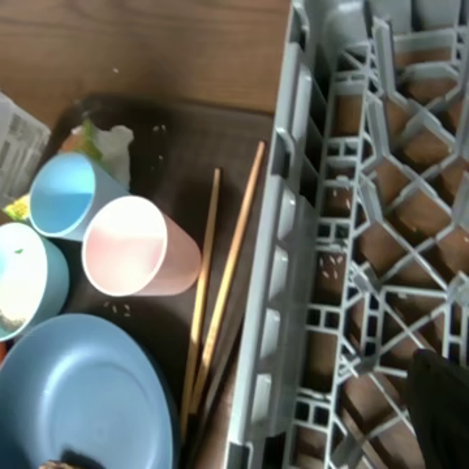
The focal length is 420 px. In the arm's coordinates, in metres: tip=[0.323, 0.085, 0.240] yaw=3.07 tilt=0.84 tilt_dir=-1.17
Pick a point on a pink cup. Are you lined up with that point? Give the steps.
Pink cup: at (141, 255)
Going straight down, the gripper lands at: (343, 372)
Error right in the picture ≈ -0.147 m
Error up in the picture ≈ 0.090 m
Picture right, in the arm's axes = (cos(yaw), sin(yaw)) = (cos(3.07), sin(3.07)) = (-0.997, 0.072)
Picture up, in the arm's axes = (-sin(yaw), cos(yaw)) = (-0.072, -0.997)
Move = error right × picture right + error up × picture up = -0.147 × (-0.997, 0.072) + 0.090 × (-0.072, -0.997) = (0.140, -0.100) m
Target = tip + move = (0.323, 0.085) + (0.140, -0.100) = (0.463, -0.015) m
Distance to move = √(0.140² + (-0.100)²) = 0.172 m
Lined up (within 0.02 m)? 0.172 ≥ 0.02, so no
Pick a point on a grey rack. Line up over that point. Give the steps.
Grey rack: at (341, 156)
Going straight down, the gripper lands at: (343, 372)
Error right in the picture ≈ 0.013 m
Error up in the picture ≈ 0.161 m
Picture right, in the arm's axes = (cos(yaw), sin(yaw)) = (cos(3.07), sin(3.07)) = (-0.997, 0.072)
Picture up, in the arm's axes = (-sin(yaw), cos(yaw)) = (-0.072, -0.997)
Move = error right × picture right + error up × picture up = 0.013 × (-0.997, 0.072) + 0.161 × (-0.072, -0.997) = (-0.025, -0.160) m
Target = tip + move = (0.323, 0.085) + (-0.025, -0.160) = (0.298, -0.075) m
Distance to move = √((-0.025)² + (-0.160)²) = 0.162 m
Lined up to begin with (within 0.02 m)? 0.162 ≥ 0.02, so no
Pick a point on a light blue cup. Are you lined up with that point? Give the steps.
Light blue cup: at (74, 188)
Going straight down, the gripper lands at: (343, 372)
Error right in the picture ≈ -0.220 m
Error up in the picture ≈ 0.162 m
Picture right, in the arm's axes = (cos(yaw), sin(yaw)) = (cos(3.07), sin(3.07)) = (-0.997, 0.072)
Picture up, in the arm's axes = (-sin(yaw), cos(yaw)) = (-0.072, -0.997)
Move = error right × picture right + error up × picture up = -0.220 × (-0.997, 0.072) + 0.162 × (-0.072, -0.997) = (0.208, -0.177) m
Target = tip + move = (0.323, 0.085) + (0.208, -0.177) = (0.531, -0.092) m
Distance to move = √(0.208² + (-0.177)²) = 0.273 m
Lined up (within 0.02 m)? 0.273 ≥ 0.02, so no
